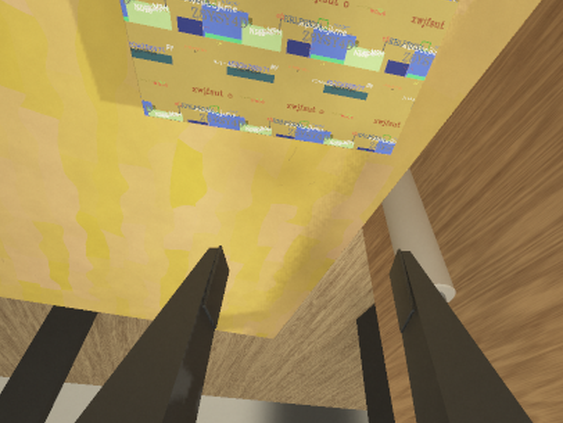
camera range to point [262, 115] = 29 cm.
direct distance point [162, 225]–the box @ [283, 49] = 31 cm.
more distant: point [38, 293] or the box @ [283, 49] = Point [38, 293].
